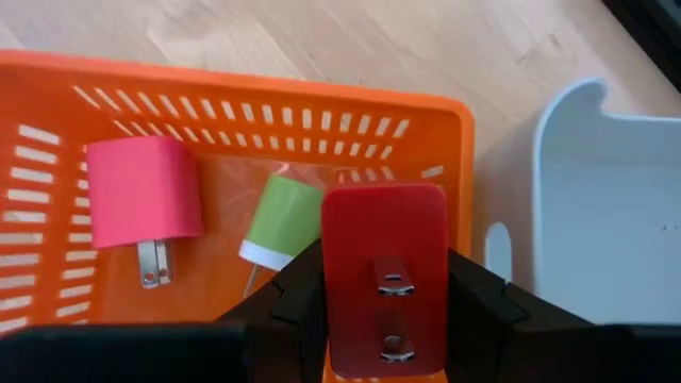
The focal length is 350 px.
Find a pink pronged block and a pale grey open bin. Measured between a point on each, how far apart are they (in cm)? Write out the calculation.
Pink pronged block: at (144, 192), depth ≈ 12.0 cm
Pale grey open bin: at (607, 192), depth ≈ 17.8 cm
Offset in the image plane ≈ 20.7 cm
Depth offset = 17.8 - 12.0 = 5.8 cm
Straight-line distance = sqrt(offset in the image plane^2 + depth offset^2) = sqrt(20.7^2 + 5.8^2) = 21.5 cm
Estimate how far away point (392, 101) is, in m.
0.111
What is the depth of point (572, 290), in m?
0.170
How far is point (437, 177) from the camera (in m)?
0.124
